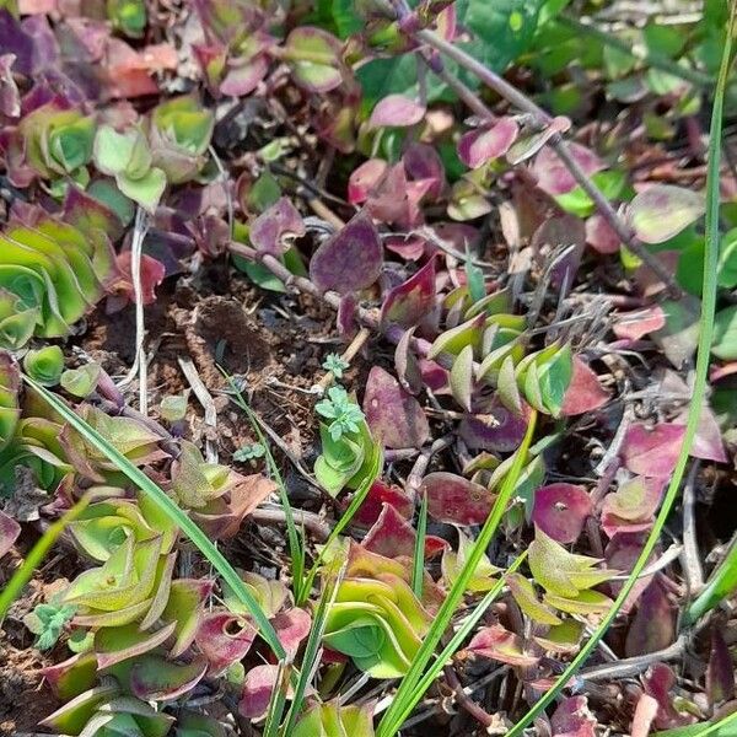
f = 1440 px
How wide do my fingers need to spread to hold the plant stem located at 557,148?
0.3 cm
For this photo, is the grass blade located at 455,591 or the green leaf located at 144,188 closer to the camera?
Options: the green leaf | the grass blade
the grass blade
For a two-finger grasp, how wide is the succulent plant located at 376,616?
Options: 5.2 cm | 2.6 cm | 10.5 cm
2.6 cm
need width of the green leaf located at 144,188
1.1 cm
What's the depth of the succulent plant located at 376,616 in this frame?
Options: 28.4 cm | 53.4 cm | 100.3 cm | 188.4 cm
28.4 cm
